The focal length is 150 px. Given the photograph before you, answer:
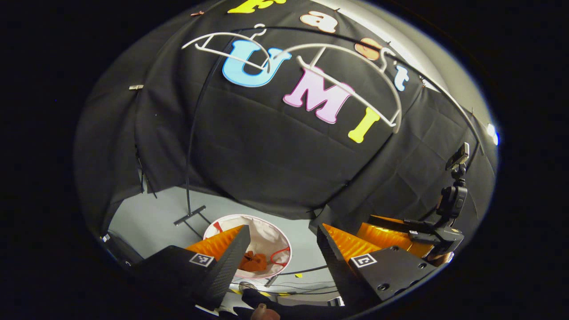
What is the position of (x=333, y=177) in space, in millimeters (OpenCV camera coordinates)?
(399, 134, 1100)

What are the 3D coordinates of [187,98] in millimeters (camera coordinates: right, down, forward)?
(-571, -429, 611)

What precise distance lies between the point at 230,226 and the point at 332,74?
3.572 feet

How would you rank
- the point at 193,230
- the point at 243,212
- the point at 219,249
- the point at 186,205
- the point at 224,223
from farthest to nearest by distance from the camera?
the point at 243,212 → the point at 186,205 → the point at 193,230 → the point at 224,223 → the point at 219,249

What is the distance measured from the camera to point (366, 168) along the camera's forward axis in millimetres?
1081

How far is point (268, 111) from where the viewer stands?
0.734 meters

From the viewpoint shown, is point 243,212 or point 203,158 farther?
point 243,212

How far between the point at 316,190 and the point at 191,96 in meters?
1.212

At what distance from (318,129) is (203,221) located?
1153mm

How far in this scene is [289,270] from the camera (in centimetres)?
83.7

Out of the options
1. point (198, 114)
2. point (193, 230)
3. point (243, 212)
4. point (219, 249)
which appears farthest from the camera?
point (243, 212)

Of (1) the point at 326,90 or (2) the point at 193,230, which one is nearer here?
(1) the point at 326,90

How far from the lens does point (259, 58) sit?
0.536m

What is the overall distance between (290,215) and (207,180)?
84.3 centimetres

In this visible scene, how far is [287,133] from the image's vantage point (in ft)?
2.719

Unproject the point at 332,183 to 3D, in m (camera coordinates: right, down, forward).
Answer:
(0.410, 0.204, 1.146)

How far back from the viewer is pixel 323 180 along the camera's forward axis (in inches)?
43.53

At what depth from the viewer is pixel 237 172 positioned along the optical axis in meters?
0.971

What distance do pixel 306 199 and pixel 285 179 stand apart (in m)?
0.359

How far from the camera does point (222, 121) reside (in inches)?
28.71

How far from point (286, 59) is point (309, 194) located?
3.702ft

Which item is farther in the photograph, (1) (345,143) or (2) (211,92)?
(1) (345,143)

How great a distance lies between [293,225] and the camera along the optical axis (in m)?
1.264
